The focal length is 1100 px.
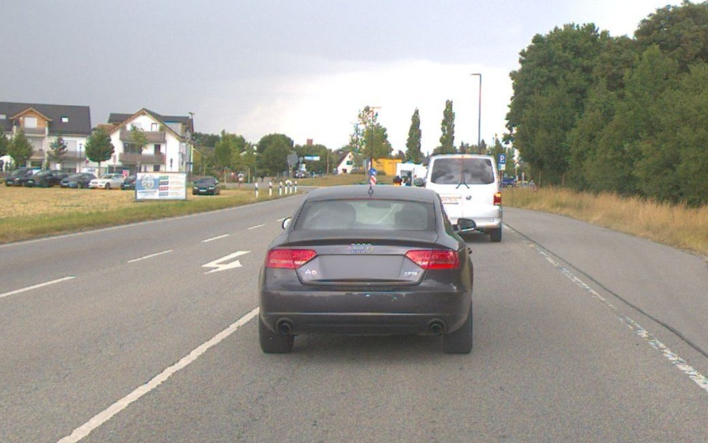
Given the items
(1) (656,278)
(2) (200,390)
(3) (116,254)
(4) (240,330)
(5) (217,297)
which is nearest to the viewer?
(2) (200,390)

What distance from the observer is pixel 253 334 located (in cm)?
1091

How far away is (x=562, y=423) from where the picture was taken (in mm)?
6853

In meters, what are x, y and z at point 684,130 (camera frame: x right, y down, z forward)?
(14.00, -3.65, 45.55)

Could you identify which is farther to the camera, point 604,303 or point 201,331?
point 604,303

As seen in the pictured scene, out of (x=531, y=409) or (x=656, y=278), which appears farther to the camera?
(x=656, y=278)

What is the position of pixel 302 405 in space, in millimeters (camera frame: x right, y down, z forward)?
(-342, 1184, 7604)

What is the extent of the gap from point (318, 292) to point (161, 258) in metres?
13.1

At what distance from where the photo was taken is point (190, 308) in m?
13.0

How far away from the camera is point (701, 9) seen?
71.0m

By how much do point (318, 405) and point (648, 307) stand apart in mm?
6483

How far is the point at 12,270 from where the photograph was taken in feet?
61.2

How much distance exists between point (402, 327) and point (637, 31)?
69.0 m

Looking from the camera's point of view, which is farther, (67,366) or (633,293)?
(633,293)

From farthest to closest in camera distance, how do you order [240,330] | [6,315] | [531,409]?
[6,315] → [240,330] → [531,409]

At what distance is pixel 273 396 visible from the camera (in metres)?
7.84

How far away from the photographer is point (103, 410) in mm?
7490

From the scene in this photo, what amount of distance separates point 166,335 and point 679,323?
5.24 meters

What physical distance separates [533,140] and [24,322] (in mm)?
68232

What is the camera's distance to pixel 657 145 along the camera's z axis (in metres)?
50.2

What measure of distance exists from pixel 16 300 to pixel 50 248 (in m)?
10.4

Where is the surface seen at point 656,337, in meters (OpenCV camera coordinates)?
(2.91, 1.07, 10.42)

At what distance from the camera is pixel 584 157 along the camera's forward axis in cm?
6279
